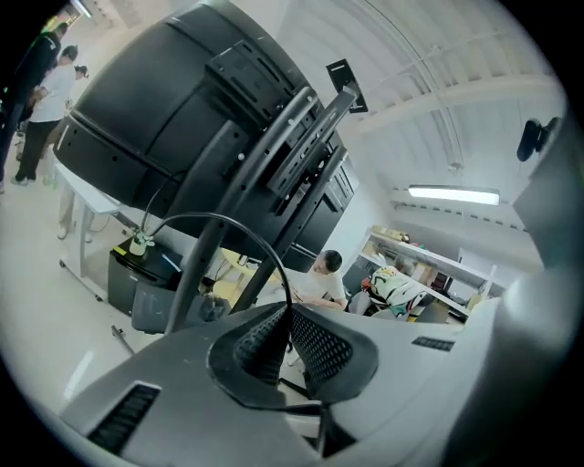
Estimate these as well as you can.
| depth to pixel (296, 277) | 133.0 centimetres |
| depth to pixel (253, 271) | 107.6 centimetres |
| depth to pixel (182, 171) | 28.2 centimetres |
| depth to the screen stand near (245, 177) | 27.3 centimetres |
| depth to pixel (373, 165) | 221.0 centimetres |
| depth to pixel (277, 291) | 130.7 centimetres |
